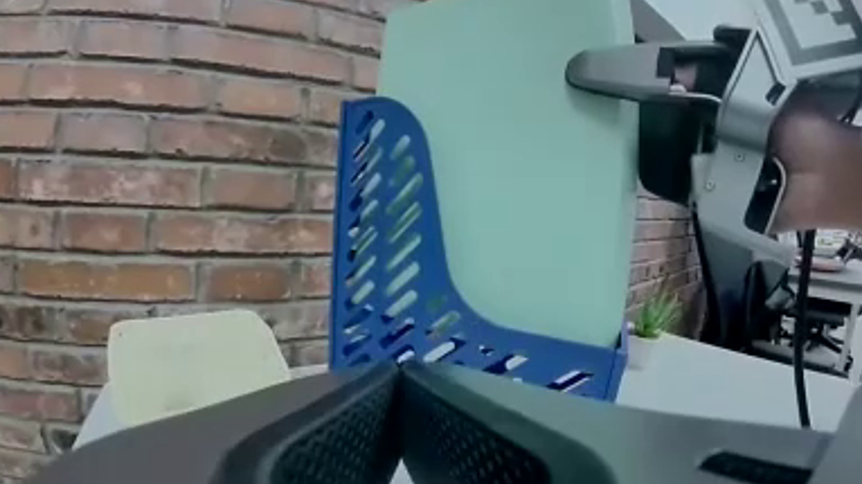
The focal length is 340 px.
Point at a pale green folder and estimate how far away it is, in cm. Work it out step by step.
Location: (532, 158)
Edges: (429, 155), (636, 144)
Apparent span = √((636 − 429)² + (155 − 144)²) = 207 px
True span ≈ 15.3 cm
Depth = focal length × true span / apparent span = 340 × 15.3 / 207 = 25.1 cm
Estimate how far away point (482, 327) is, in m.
0.231
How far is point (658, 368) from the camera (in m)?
0.361
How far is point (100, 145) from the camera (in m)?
0.319
